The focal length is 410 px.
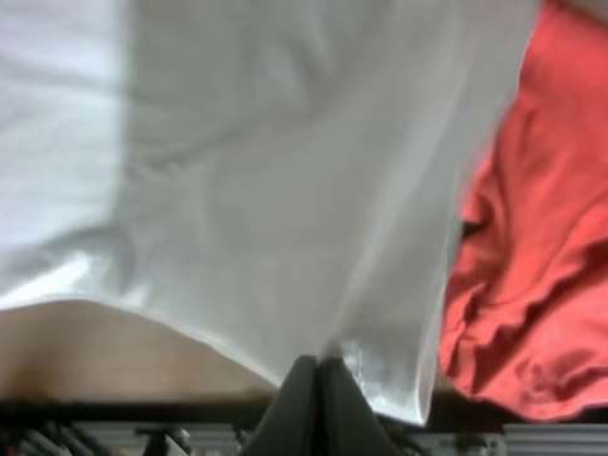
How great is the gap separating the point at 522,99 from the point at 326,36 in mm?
94

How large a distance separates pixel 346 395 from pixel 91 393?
0.482 m

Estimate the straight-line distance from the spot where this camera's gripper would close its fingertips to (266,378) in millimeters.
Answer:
299

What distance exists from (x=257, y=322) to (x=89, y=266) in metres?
0.134

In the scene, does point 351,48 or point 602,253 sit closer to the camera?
point 351,48

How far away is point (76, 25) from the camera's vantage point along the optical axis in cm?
20.5

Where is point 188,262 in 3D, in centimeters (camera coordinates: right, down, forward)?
(-8.2, 2.5, 29.7)

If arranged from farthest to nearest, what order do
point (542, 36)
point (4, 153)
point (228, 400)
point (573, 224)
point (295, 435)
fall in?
point (228, 400) → point (4, 153) → point (573, 224) → point (542, 36) → point (295, 435)

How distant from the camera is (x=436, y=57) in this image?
0.598ft

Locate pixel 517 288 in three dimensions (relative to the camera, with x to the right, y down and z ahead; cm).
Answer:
(12.2, 3.4, 22.9)

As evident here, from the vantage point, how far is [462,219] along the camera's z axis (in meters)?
0.227

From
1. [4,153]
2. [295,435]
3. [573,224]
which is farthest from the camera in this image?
[4,153]

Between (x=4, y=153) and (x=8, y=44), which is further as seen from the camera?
(x=4, y=153)

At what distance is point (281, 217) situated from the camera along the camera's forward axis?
0.848ft

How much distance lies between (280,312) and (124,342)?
17.2cm

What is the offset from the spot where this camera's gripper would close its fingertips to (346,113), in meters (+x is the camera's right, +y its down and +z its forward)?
(0.019, -0.093, 0.115)

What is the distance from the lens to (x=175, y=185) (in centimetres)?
26.4

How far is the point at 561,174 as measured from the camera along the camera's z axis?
19.4 cm

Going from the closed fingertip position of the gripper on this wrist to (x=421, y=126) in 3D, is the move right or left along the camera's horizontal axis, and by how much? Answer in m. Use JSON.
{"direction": "right", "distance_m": 0.055}

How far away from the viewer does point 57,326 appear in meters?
0.385

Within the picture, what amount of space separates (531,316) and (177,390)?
339 mm

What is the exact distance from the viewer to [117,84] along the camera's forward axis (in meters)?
0.224

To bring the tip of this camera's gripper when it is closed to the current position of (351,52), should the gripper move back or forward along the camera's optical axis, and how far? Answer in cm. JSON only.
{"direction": "forward", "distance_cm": 9.5}

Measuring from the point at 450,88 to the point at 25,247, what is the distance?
12.32 inches

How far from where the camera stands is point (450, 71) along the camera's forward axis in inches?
7.23

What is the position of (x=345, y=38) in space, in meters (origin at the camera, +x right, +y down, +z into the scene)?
(0.019, -0.086, 0.186)

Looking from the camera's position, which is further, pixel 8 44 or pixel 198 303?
pixel 198 303
